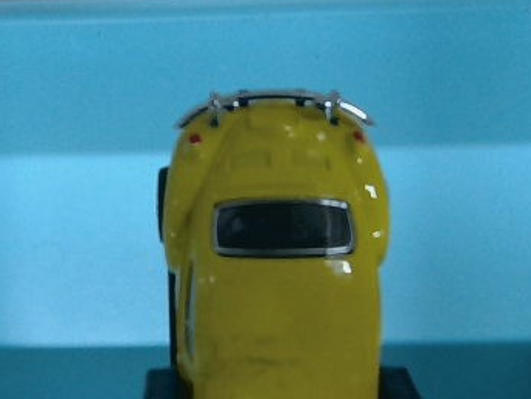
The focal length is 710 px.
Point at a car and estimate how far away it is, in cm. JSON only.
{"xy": [273, 190], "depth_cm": 13.8}
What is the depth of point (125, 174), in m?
0.329
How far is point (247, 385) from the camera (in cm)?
13.7
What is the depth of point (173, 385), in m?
0.146
